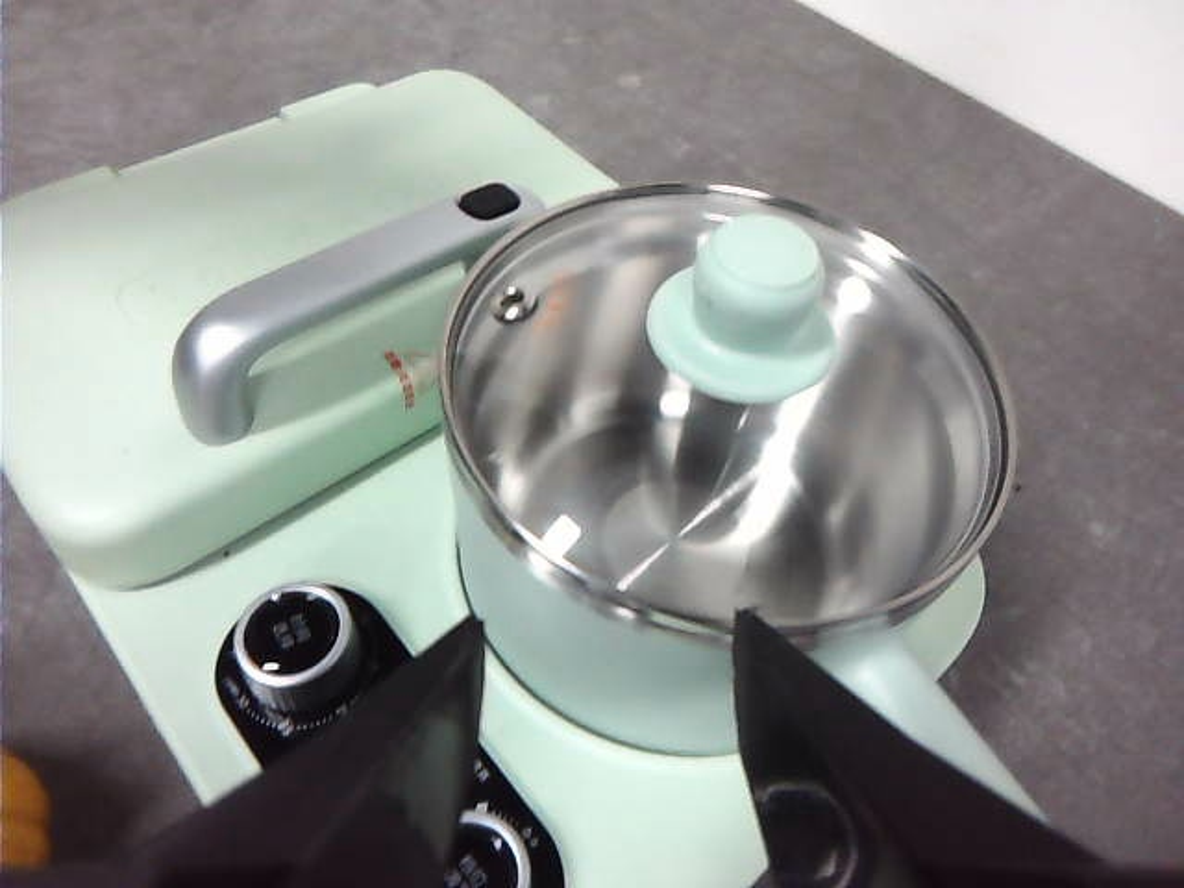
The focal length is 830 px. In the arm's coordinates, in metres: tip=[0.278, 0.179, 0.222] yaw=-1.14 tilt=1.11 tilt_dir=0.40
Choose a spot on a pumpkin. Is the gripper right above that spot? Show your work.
Pumpkin: pixel (21, 814)
Where the gripper would land: below the image
Gap right in the image ≈ -0.160 m
Gap up in the image ≈ 0.020 m
Image right, in the arm's axes = (cos(yaw), sin(yaw)) = (cos(-1.14), sin(-1.14)) = (0.418, -0.909)
Image up, in the arm's axes = (-sin(yaw), cos(yaw)) = (0.909, 0.418)
Move = gap right × image right + gap up × image up = -0.160 × (0.418, -0.909) + 0.020 × (0.909, 0.418) = (-0.049, 0.154) m
New position = tip + move = (0.278, 0.179) + (-0.049, 0.154) = (0.229, 0.333) m
Distance to move = √((-0.049)² + 0.154²) = 0.162 m
Lined up (within 0.02 m)? 0.162 ≥ 0.02, so no
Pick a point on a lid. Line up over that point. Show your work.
Lid: pixel (759, 306)
Where the gripper would land: below the image
Gap right in the image ≈ 0.035 m
Gap up in the image ≈ 0.093 m
Image right, in the arm's axes = (cos(yaw), sin(yaw)) = (cos(-1.14), sin(-1.14)) = (0.418, -0.909)
Image up, in the arm's axes = (-sin(yaw), cos(yaw)) = (0.909, 0.418)
Move = gap right × image right + gap up × image up = 0.035 × (0.418, -0.909) + 0.093 × (0.909, 0.418) = (0.099, 0.007) m
New position = tip + move = (0.278, 0.179) + (0.099, 0.007) = (0.377, 0.186) m
Distance to move = √(0.099² + 0.007²) = 0.099 m
Lined up already (within 0.02 m)? 0.099 ≥ 0.02, so no
